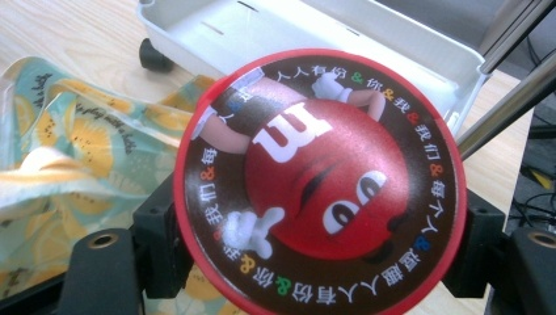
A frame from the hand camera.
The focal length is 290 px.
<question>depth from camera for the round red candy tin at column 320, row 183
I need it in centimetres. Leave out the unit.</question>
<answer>6.9</answer>
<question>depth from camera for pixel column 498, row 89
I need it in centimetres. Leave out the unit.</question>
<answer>38.6</answer>
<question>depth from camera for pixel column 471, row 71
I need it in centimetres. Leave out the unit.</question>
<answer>30.2</answer>
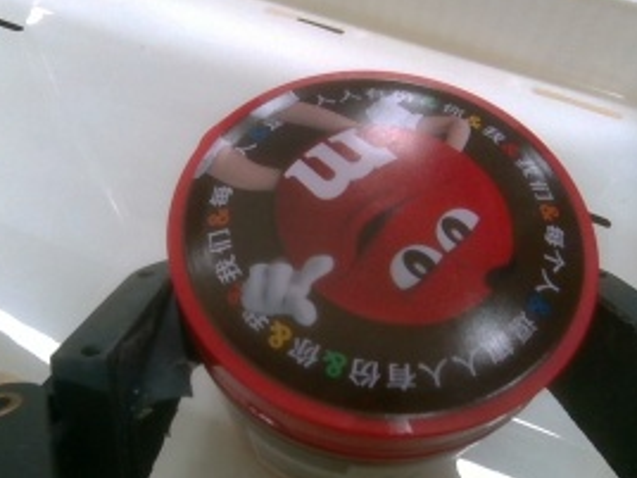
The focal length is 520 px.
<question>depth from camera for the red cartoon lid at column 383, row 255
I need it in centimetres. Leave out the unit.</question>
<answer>7.2</answer>
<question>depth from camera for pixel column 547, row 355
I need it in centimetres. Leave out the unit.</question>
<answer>6.6</answer>
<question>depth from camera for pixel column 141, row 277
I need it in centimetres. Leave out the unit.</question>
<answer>8.6</answer>
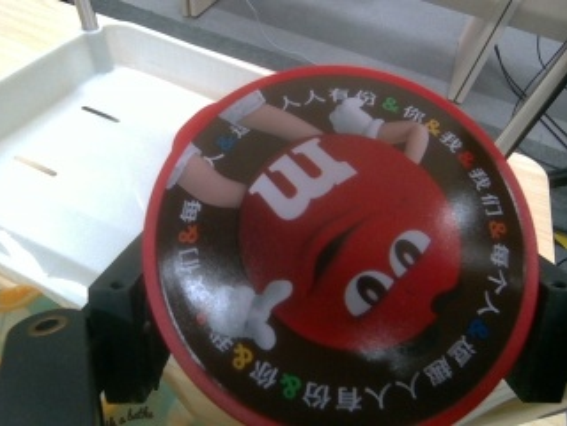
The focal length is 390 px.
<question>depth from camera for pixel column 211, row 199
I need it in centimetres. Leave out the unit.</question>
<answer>7.3</answer>
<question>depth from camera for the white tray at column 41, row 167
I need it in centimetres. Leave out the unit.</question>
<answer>25.8</answer>
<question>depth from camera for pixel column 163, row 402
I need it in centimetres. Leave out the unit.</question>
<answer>21.0</answer>
